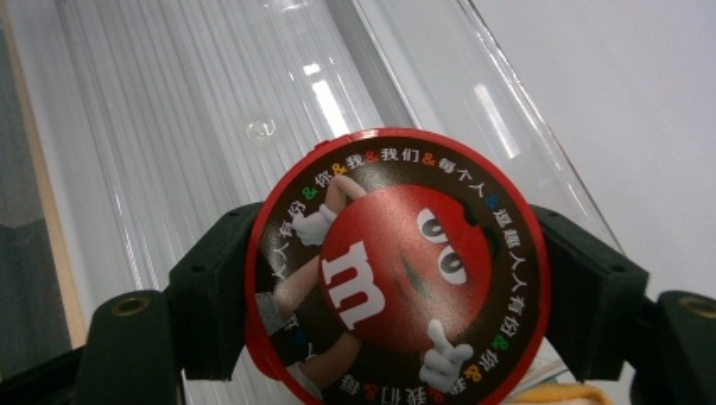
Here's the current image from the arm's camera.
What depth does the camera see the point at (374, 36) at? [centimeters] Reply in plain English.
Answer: Seen from the camera, the point at (374, 36) lies at a depth of 20 cm.
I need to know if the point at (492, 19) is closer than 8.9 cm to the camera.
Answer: no
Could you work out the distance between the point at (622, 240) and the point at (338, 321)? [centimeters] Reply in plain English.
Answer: Between the point at (622, 240) and the point at (338, 321), the distance is 17 cm.
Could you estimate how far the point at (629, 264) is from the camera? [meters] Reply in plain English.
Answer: The z-distance from the camera to the point at (629, 264) is 0.07 m.
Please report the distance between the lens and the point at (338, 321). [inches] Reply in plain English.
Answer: The z-distance from the camera to the point at (338, 321) is 3 in.
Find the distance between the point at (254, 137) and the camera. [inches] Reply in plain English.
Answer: The estimated depth of the point at (254, 137) from the camera is 7 in.
